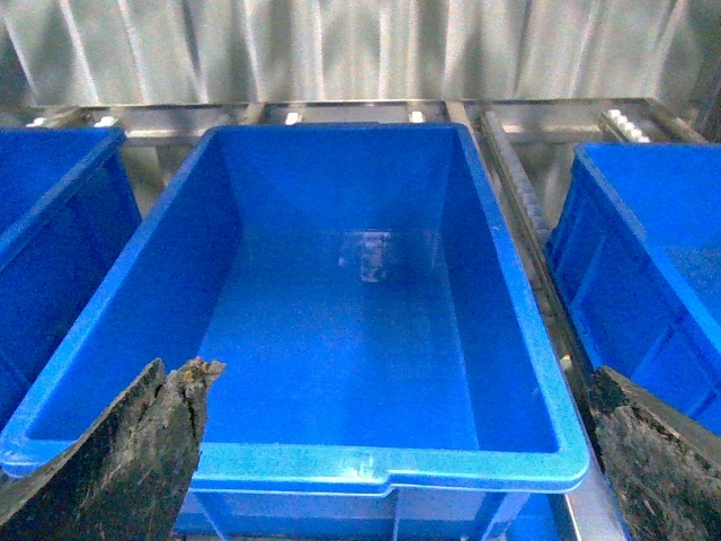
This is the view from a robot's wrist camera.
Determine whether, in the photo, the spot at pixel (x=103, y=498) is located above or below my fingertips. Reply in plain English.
In the photo, the spot at pixel (x=103, y=498) is below the fingertips.
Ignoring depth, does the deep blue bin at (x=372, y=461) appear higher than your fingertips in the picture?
No.
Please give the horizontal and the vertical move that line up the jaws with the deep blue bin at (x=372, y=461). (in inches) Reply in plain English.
Slide 0.1 inches left and 5.5 inches down.
